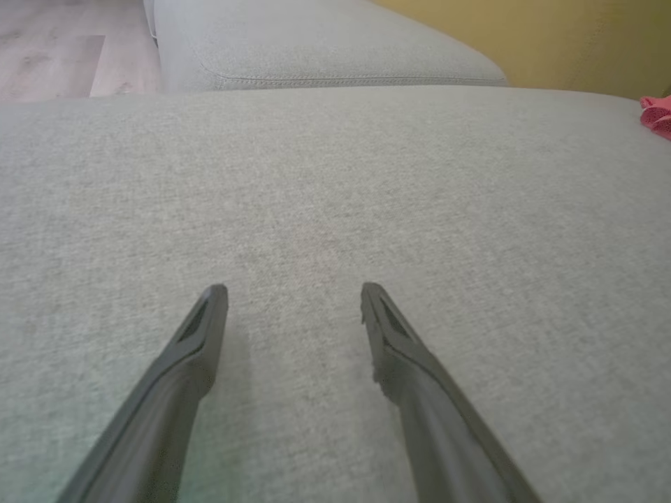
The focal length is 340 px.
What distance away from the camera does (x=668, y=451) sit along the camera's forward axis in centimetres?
10.5

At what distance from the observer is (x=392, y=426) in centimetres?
9.2

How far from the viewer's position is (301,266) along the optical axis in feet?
0.413

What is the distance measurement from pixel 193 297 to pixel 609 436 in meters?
0.133

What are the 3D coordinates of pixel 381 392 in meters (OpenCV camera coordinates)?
(0.013, 0.040, 0.098)

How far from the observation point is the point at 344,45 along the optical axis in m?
0.520

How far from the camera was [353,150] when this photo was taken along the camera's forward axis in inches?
7.80

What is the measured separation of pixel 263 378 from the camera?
94 millimetres

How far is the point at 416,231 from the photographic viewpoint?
151 mm

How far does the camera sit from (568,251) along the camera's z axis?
0.525 feet

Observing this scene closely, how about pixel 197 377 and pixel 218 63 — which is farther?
pixel 218 63

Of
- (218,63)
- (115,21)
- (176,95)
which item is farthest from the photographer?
(115,21)

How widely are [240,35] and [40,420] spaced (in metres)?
0.561

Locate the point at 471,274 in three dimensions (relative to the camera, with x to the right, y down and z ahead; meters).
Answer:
(0.052, 0.009, 0.138)

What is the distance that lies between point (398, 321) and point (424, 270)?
0.165ft

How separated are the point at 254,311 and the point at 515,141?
8.54 inches

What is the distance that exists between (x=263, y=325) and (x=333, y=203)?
0.071 metres

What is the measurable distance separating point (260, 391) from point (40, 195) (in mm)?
131

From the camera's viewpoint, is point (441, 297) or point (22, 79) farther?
point (22, 79)

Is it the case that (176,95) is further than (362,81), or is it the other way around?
(362,81)

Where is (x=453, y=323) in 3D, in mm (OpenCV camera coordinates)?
(40, 25, 120)

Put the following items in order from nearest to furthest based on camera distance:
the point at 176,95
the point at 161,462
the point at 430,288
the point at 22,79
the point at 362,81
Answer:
1. the point at 161,462
2. the point at 430,288
3. the point at 176,95
4. the point at 362,81
5. the point at 22,79

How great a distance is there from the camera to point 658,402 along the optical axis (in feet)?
0.379
